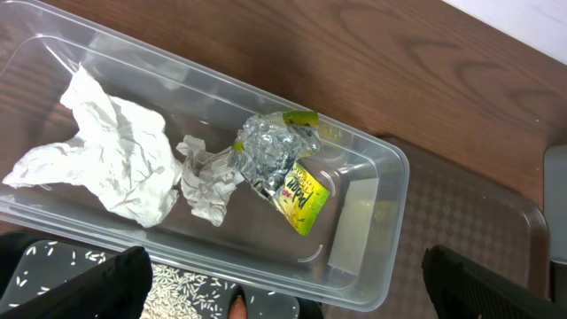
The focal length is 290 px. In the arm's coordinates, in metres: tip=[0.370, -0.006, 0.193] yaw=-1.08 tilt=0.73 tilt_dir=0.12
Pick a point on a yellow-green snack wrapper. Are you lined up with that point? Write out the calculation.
Yellow-green snack wrapper: at (299, 198)
Spot straight below the gripper: (222, 234)
Gap right in the picture ≈ 0.074 m
Gap up in the picture ≈ 0.035 m
Picture right, in the arm's axes = (cos(yaw), sin(yaw)) = (cos(-1.08), sin(-1.08)) = (0.471, -0.882)
Picture up, in the arm's axes = (-sin(yaw), cos(yaw)) = (0.882, 0.471)
Move = gap right × picture right + gap up × picture up = 0.074 × (0.471, -0.882) + 0.035 × (0.882, 0.471) = (0.066, -0.049) m
Goal = tip + move = (0.370, -0.006) + (0.066, -0.049) = (0.436, -0.055) m
Length of the move = √(0.066² + (-0.049)²) = 0.082 m
Lined up (within 0.02 m)? 0.082 ≥ 0.02, so no
